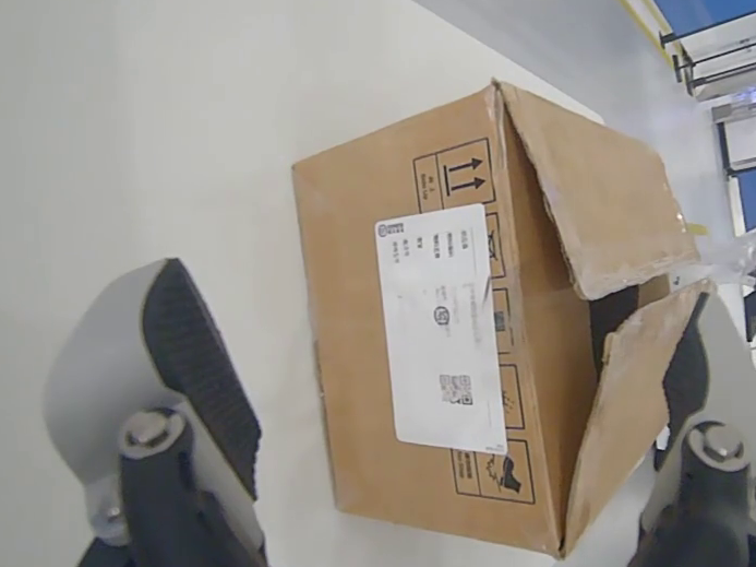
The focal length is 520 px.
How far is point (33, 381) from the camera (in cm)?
22.4
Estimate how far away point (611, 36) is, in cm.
299.9
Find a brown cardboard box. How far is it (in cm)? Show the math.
Location: (578, 214)
Opposite edges: (479, 93), (536, 548)
Apparent span = sqrt((536 - 479)^2 + (548 - 93)^2) = 459 px
Physical span ≈ 23.5 cm
Depth = focal length * physical span / apparent span = 520 * 23.5 / 459 = 26.6 cm
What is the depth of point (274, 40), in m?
0.35
